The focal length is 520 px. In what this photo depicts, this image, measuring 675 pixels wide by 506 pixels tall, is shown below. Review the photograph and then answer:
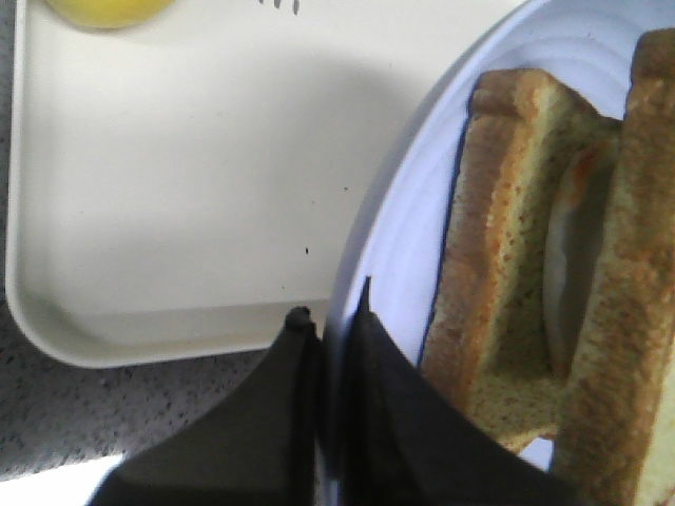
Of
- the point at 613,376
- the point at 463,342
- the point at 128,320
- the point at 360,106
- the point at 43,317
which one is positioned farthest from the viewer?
the point at 360,106

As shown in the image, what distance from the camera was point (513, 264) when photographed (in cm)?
14.7

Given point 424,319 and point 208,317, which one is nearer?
point 424,319

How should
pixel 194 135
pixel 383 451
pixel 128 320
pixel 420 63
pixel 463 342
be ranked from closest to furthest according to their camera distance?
pixel 383 451 → pixel 463 342 → pixel 128 320 → pixel 194 135 → pixel 420 63

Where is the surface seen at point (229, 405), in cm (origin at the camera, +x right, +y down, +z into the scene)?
(-1.7, 2.7, 8.1)

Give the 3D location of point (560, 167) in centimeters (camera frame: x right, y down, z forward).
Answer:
(6.6, -1.8, 15.4)

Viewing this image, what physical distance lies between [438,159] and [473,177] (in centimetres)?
1.1

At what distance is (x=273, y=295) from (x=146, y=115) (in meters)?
0.11

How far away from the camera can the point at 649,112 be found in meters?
0.13

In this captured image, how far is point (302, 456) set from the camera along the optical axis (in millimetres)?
77

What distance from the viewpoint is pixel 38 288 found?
19.8cm

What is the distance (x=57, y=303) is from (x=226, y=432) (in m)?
0.16

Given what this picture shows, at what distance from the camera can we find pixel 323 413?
113mm

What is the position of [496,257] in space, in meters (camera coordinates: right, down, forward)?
(0.044, 0.008, 0.145)

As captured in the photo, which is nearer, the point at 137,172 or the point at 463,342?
the point at 463,342

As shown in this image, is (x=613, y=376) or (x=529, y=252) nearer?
(x=613, y=376)

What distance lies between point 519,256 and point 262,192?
0.514 feet

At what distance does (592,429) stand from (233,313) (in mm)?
163

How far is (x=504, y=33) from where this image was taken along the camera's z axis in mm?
131

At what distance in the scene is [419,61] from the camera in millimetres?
364

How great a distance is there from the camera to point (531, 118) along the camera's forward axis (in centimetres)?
14.1

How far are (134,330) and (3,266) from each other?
5.3 centimetres

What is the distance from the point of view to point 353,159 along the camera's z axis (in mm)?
312
